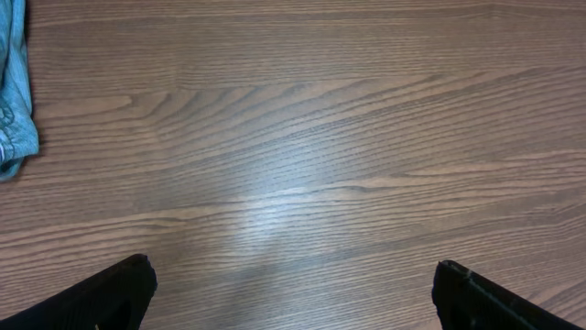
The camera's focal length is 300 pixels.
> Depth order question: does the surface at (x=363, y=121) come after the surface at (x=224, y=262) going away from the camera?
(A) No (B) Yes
B
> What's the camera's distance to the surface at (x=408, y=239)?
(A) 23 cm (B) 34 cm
B
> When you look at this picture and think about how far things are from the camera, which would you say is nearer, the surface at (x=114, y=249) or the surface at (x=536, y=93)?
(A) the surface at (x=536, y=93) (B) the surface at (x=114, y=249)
B
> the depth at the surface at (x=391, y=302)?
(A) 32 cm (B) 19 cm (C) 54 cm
A
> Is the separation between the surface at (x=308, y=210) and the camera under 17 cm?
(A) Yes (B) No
B
